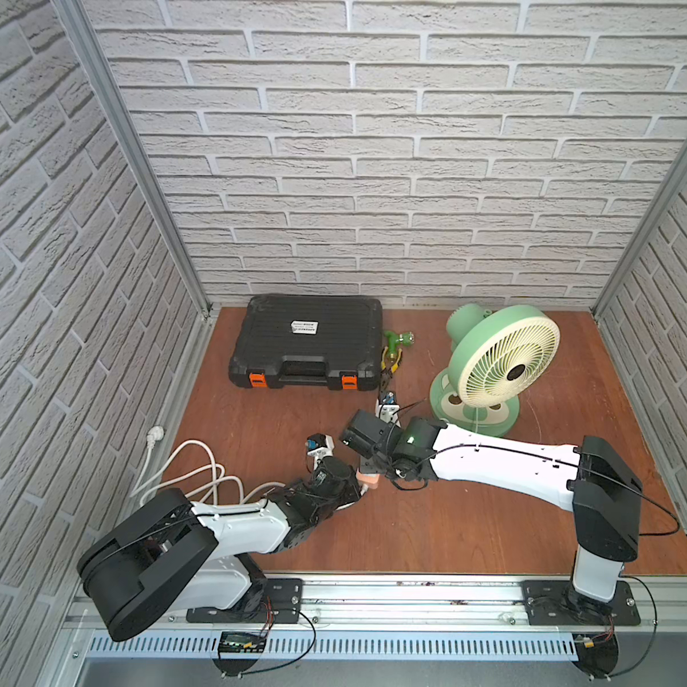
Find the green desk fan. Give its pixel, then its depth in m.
(495, 359), 0.769 m
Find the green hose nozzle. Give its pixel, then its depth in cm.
(406, 339), 111.7 cm
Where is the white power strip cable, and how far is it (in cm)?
(154, 435), 98.7 cm
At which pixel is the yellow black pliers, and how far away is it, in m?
(387, 371), 1.071 m
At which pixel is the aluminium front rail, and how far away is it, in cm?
(417, 631), 72.5 cm
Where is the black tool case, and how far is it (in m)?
(315, 341), 1.059 m
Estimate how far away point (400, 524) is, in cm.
84.7
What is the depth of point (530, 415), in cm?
100.7
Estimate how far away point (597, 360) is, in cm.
111.9
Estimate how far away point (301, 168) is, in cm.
94.1
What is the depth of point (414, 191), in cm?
98.5
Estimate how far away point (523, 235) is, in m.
1.07
